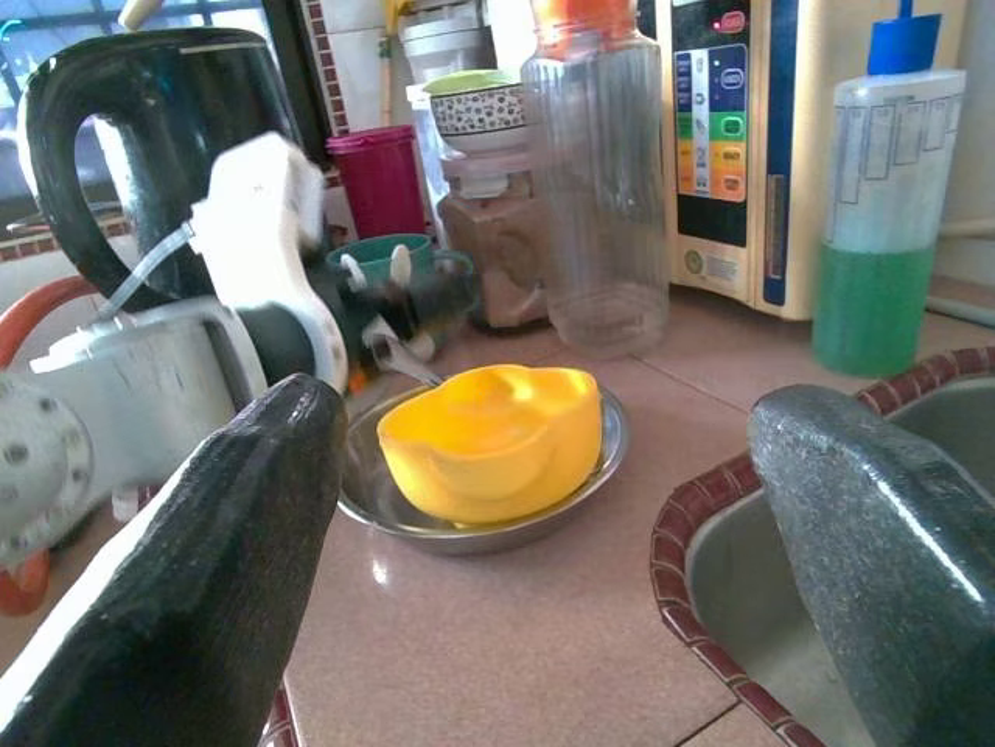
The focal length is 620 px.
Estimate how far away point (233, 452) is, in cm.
7.2
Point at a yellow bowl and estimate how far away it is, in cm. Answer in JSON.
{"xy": [495, 444], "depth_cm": 30.1}
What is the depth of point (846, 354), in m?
0.393
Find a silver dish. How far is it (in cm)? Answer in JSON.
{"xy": [370, 498], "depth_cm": 34.6}
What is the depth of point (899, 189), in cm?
33.9
